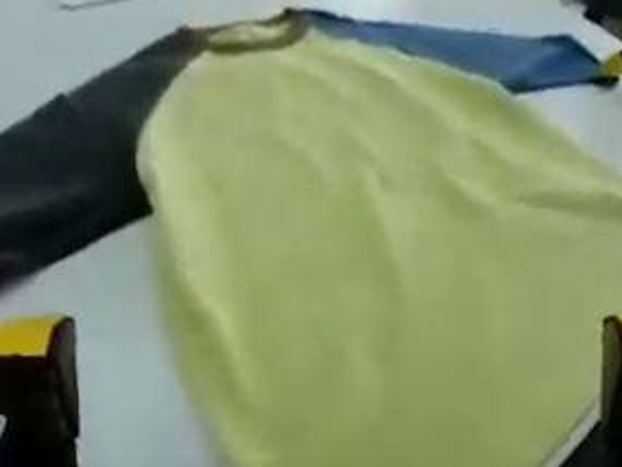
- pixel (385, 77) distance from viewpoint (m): 0.382
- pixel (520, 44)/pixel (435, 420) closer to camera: pixel (435, 420)
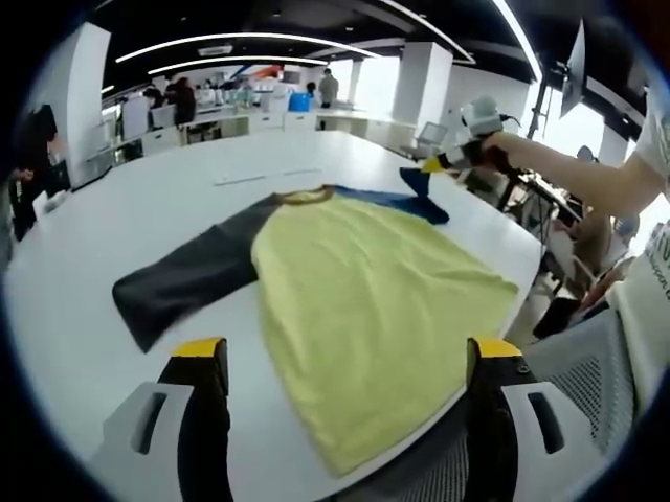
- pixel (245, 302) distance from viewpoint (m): 0.230
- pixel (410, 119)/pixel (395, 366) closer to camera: pixel (395, 366)
